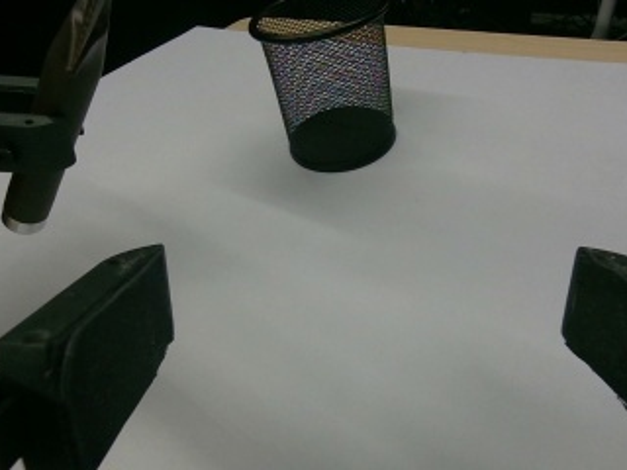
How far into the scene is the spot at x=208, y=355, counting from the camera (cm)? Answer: About 22.0 cm.
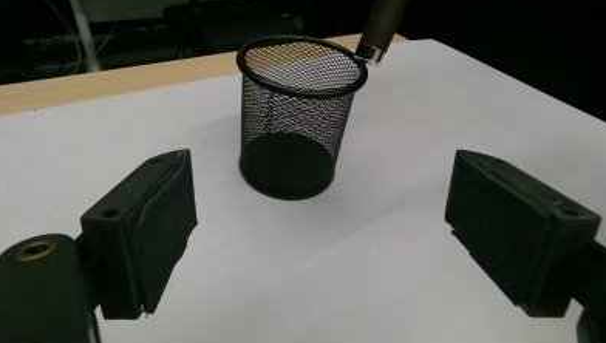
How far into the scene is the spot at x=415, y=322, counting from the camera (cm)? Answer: About 20.7 cm.
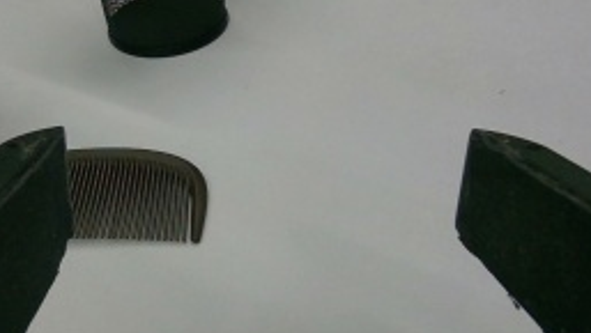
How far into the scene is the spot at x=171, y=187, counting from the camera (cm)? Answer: About 22.5 cm.
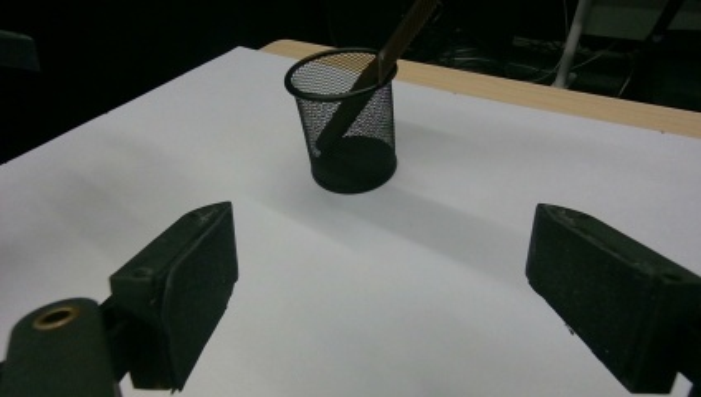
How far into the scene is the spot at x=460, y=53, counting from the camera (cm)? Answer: About 186.6 cm.
